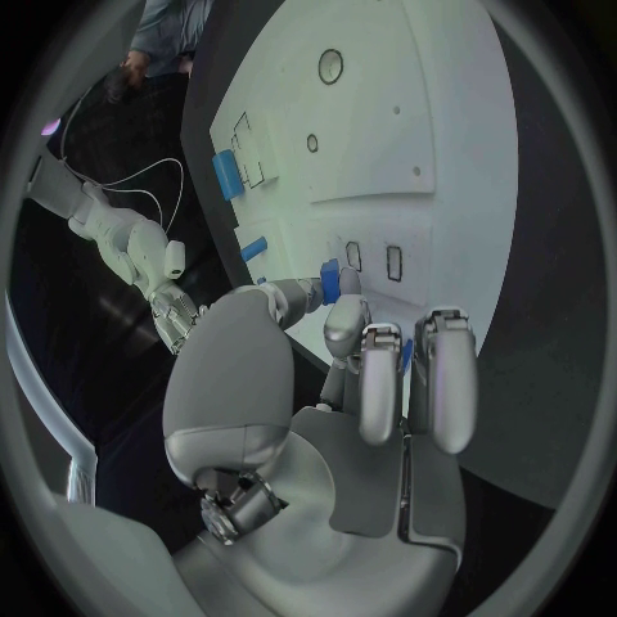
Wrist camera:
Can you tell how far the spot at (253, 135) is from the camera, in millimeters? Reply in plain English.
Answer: The estimated depth of the spot at (253, 135) from the camera is 144 millimeters.
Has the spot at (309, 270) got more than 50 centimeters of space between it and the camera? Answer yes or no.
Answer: No
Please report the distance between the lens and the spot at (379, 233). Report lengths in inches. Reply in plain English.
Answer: Relative to the camera, the spot at (379, 233) sits at a depth of 4.7 inches.
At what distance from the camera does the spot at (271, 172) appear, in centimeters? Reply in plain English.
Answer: The spot at (271, 172) has a depth from the camera of 16.7 centimeters.
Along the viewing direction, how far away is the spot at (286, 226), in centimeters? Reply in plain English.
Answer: The spot at (286, 226) lies at roughly 20.7 centimeters from the camera.
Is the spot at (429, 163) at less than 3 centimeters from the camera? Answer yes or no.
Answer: No
